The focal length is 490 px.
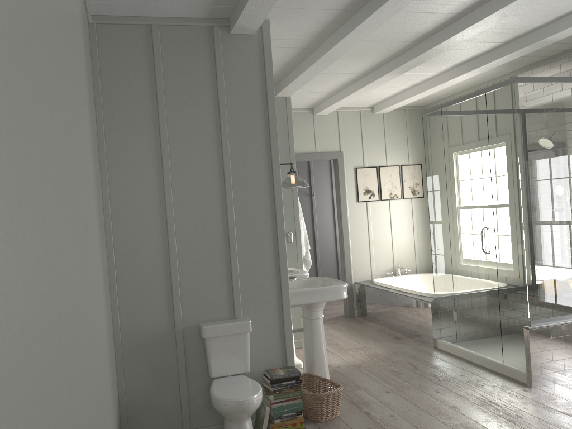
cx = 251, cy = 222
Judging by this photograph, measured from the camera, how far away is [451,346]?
4711 mm

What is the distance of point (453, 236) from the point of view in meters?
4.59

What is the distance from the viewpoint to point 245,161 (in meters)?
3.33

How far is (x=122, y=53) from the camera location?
10.3ft

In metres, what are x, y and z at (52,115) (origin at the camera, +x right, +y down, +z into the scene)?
(-0.42, -0.23, 1.05)

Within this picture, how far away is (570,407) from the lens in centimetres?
336

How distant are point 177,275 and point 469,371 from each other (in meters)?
2.70

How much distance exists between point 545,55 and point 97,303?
15.9 ft

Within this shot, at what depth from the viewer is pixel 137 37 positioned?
3.15 meters

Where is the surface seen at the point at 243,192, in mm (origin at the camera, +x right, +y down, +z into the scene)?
(-55, -201, 3323)

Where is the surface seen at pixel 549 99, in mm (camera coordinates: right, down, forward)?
(2312, -955, 3829)

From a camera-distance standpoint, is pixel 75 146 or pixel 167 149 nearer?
pixel 75 146

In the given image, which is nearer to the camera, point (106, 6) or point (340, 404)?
point (106, 6)

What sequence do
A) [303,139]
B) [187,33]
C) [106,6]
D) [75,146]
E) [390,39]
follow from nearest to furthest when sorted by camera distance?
[75,146]
[106,6]
[187,33]
[390,39]
[303,139]

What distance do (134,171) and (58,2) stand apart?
1812 millimetres

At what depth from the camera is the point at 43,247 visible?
0.81 m

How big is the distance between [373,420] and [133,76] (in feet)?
9.17

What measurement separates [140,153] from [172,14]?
0.91 metres

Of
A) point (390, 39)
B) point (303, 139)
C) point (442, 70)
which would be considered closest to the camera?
point (390, 39)

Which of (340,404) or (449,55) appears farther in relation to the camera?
(449,55)

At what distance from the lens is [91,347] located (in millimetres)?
1521

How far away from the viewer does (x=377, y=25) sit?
3.36 m

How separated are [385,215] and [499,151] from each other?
277 cm
